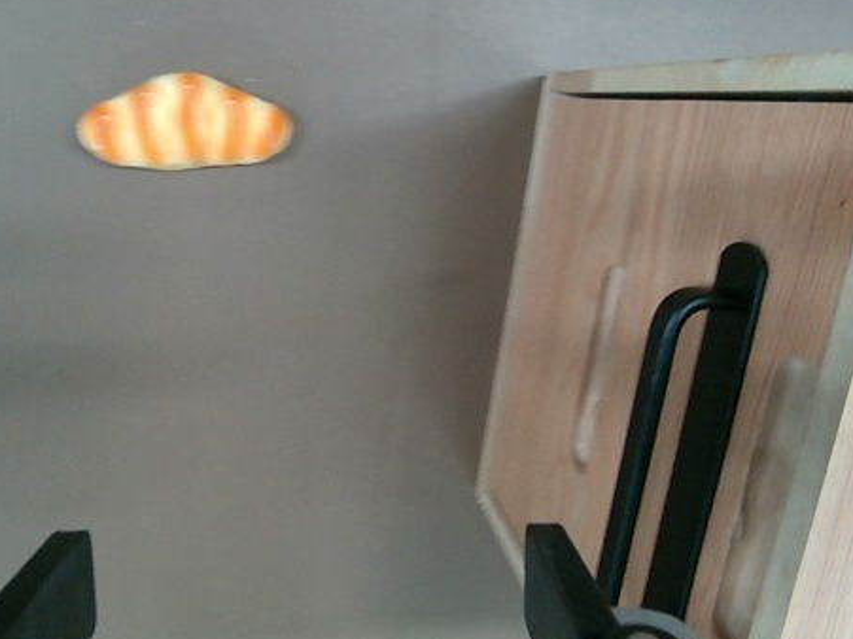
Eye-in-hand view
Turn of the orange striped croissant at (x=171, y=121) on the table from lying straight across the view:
2°
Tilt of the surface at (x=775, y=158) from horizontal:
90°
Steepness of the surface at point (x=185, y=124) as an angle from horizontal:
8°
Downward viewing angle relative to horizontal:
69°
